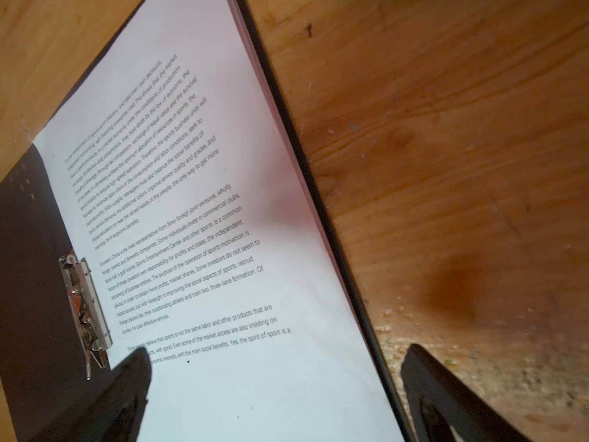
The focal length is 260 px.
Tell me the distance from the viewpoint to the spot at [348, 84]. 11.6 cm
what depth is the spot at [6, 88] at 24.1 cm
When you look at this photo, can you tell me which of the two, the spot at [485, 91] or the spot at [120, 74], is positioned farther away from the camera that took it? the spot at [120, 74]
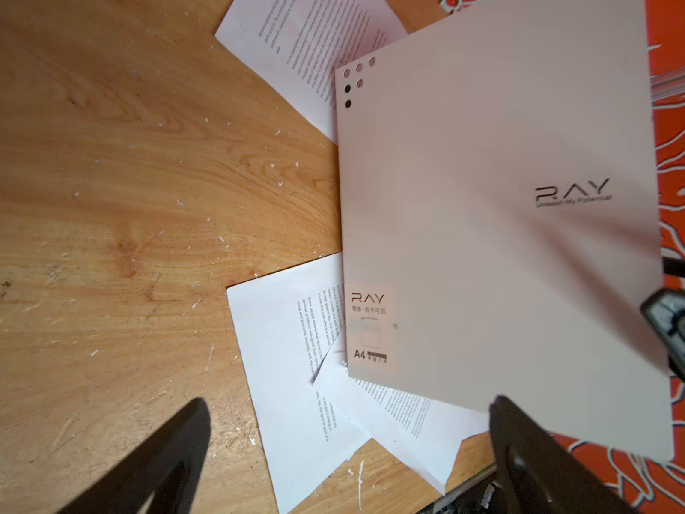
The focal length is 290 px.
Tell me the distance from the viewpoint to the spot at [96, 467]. 19.7 cm
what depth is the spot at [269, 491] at 27.0 cm
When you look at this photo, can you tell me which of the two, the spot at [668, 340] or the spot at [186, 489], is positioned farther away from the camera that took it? the spot at [668, 340]
